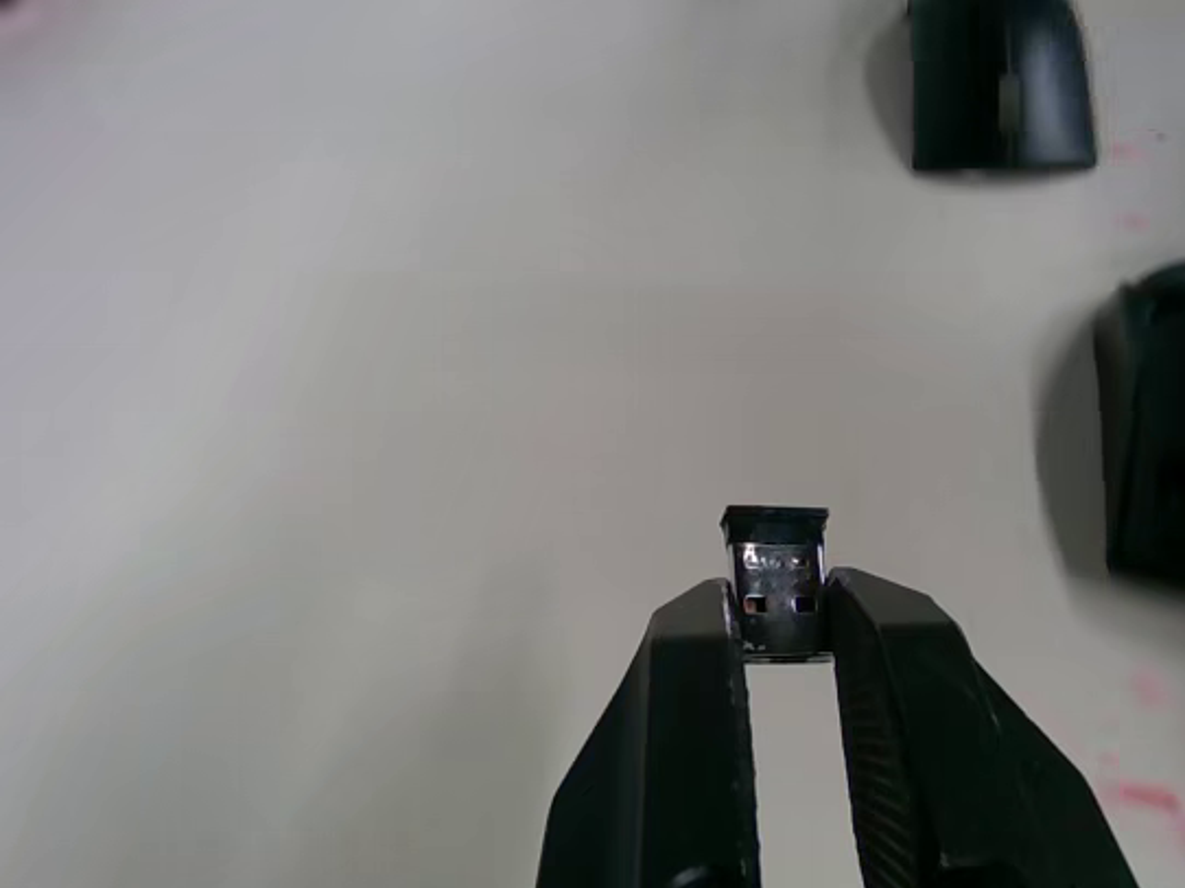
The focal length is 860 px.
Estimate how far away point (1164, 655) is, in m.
0.18
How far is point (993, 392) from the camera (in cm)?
21.7
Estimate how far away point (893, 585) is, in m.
0.09
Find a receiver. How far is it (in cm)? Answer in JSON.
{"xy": [772, 585], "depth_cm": 10.1}
